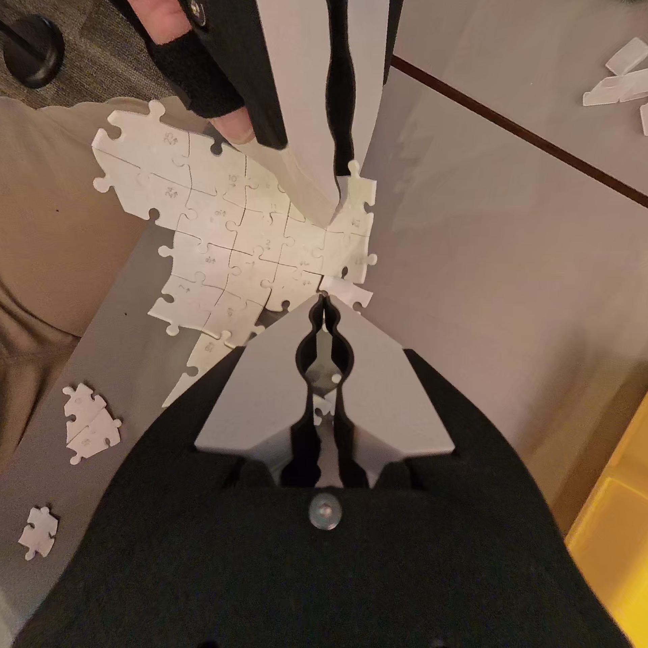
Q: Range to point x=587, y=357? Give it in centimeters. No need to be exact.
A: 14 centimetres
Q: Is point x=29, y=497 less than 14 centimetres out from the lens?
A: no
Q: What's the depth of point x=18, y=296 in this frame? Give it in centimeters. No need to be exact.
A: 25 centimetres
Q: How far off is point x=477, y=462 from whoever took this picture? Give it in centimeters. No need to be exact.
A: 6 centimetres
Q: What distance is there between point x=29, y=497 and point x=477, y=462? Give it in centimeters. No need to be exact.
A: 30 centimetres
Q: What's the depth of point x=230, y=343 in this frame? Give it in centimeters. No need to be exact.
A: 16 centimetres
Q: delta depth point x=60, y=115 vs point x=572, y=164? Give it in centimeters. No need to be exact.
A: 9 centimetres
